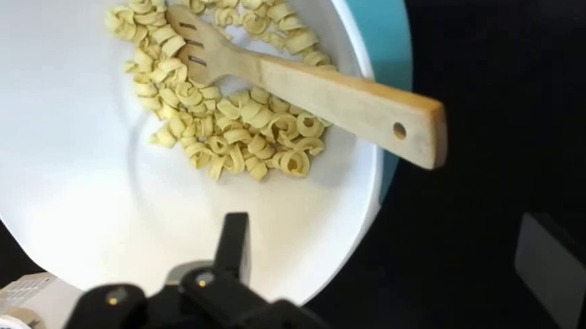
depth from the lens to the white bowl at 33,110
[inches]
About 14.6 in.
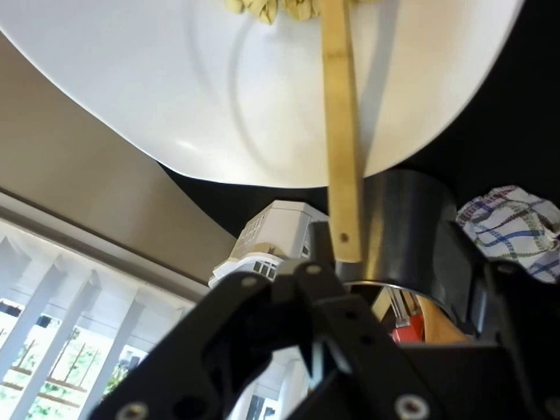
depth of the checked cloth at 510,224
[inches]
About 19.3 in.
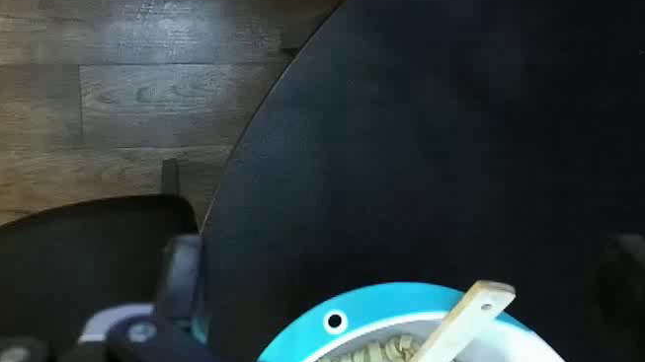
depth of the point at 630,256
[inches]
About 6.0 in.
